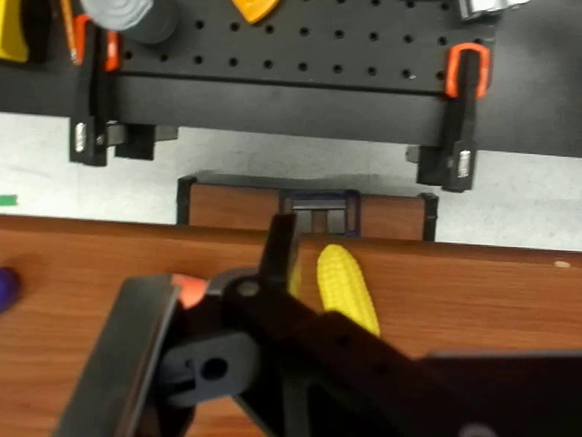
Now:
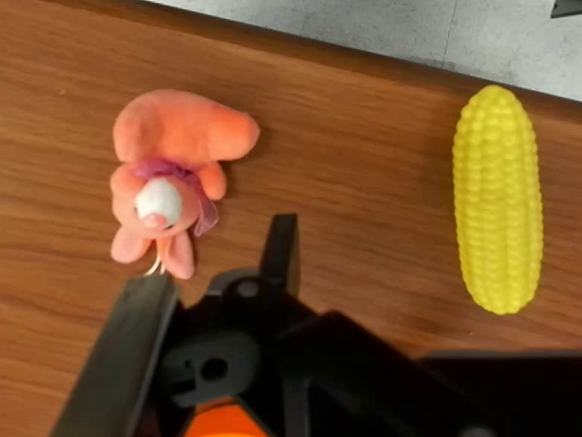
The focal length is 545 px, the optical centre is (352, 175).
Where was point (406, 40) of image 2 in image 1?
[336, 163]
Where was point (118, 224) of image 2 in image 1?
hidden
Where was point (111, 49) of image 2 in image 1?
[122, 254]
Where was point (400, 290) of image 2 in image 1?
hidden
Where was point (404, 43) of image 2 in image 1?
[335, 166]
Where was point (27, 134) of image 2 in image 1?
[76, 311]
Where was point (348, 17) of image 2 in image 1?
[286, 152]
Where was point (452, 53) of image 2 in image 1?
[376, 168]
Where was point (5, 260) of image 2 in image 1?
[66, 390]
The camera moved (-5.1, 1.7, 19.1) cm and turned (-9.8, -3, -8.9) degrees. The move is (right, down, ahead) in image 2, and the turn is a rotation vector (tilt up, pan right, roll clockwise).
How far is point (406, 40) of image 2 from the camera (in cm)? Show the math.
In image 1: (336, 163)
Lens distortion: small
Corrected for the turn = (336, 163) rotated by (9.8, 3, 8.9) degrees = (374, 69)
Shift in x = 374 - 406 = -32 px
Pixels from centre = 374 - 352 = 22 px
Depth = (focal length * move right - pixels from centre * move ahead) / shift = (545 * (-5.1) - 22 * 19.1) / (-32) = (-2779.5 - 420.2) / (-32) = -3199.7 / (-32) = 100.0 cm
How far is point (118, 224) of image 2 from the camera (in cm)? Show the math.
In image 1: hidden, so can't triangulate
Depth by eye ~ 24.7 cm
